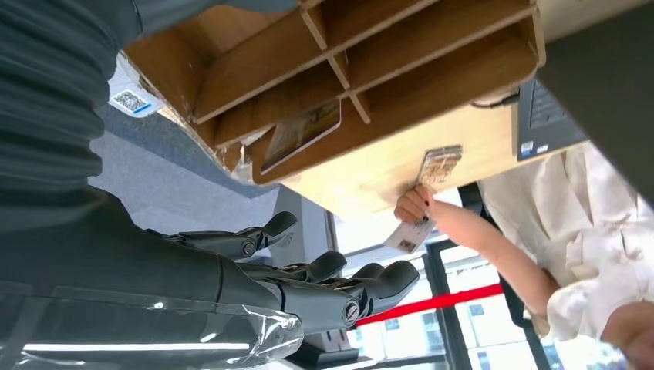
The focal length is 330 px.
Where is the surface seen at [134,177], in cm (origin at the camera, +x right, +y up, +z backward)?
(-105.7, 6.5, -182.4)

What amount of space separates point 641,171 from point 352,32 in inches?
7.58

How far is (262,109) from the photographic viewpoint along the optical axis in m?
0.223

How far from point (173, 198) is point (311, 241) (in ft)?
3.689

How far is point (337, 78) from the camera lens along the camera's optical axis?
201 mm

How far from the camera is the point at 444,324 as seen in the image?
10.967ft

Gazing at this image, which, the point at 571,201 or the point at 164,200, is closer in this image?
the point at 571,201

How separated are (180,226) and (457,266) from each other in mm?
2928

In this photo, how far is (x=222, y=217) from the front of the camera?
8.028 ft

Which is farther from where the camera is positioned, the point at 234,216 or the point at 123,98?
the point at 234,216

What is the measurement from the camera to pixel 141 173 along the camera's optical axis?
1.792 meters

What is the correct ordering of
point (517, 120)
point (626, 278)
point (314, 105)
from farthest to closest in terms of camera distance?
point (626, 278) → point (517, 120) → point (314, 105)

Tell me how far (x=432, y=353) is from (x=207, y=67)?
150.31 inches

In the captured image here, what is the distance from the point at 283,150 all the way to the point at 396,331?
393.1 centimetres

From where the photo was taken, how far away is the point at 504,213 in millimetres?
904

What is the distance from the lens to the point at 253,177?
24.1 centimetres

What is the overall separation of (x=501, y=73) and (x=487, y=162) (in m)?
0.416

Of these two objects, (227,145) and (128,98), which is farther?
(128,98)

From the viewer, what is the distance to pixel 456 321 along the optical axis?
3.330m

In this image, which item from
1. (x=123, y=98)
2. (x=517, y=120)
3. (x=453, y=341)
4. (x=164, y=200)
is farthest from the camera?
(x=453, y=341)

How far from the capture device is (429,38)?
6.98 inches

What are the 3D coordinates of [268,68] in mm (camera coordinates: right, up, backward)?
(-34, 73, -199)

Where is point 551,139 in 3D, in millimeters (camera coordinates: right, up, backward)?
(338, 74, -492)
